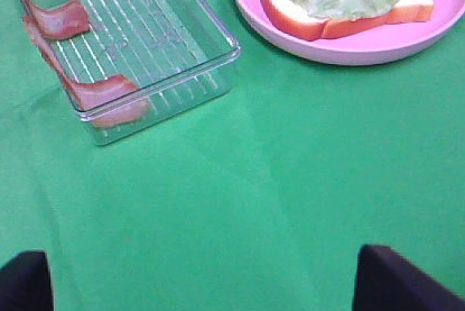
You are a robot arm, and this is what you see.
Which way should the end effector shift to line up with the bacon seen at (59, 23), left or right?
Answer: Left.
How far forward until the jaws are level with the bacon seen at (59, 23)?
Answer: 40.8 cm.
